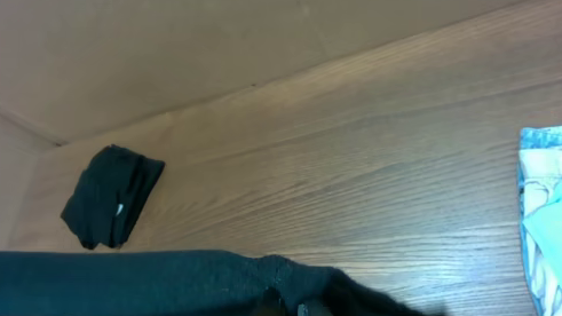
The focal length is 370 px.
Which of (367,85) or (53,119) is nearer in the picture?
(367,85)

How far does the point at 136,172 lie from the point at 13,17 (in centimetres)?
35.9

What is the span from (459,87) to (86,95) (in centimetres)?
81.0

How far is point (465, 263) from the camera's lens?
0.493 m

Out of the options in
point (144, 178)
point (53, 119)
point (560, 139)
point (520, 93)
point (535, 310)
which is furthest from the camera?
point (53, 119)

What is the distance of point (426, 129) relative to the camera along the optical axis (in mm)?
603

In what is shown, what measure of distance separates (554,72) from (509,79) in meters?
0.059

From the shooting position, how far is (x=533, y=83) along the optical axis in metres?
0.558

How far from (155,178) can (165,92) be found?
200mm

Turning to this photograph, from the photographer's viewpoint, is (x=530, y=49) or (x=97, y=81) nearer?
(x=530, y=49)

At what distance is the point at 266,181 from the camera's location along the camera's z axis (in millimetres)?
702

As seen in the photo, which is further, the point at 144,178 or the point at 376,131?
the point at 144,178

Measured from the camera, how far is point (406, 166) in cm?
59.1

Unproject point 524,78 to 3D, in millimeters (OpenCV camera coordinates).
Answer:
(380, -124, 567)

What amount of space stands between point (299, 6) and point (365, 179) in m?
0.319

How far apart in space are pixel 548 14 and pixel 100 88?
2.950 ft

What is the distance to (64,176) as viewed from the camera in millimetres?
1003

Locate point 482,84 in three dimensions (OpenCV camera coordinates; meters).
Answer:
(0.327, -0.120, 0.594)

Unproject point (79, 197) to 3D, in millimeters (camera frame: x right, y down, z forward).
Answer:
(-460, 91, 856)

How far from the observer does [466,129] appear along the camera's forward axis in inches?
22.58

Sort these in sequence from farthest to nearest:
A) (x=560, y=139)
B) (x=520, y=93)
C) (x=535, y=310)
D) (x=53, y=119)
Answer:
(x=53, y=119) > (x=520, y=93) > (x=560, y=139) > (x=535, y=310)

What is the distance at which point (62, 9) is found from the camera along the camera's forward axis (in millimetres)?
672

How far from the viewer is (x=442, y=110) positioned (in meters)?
0.606
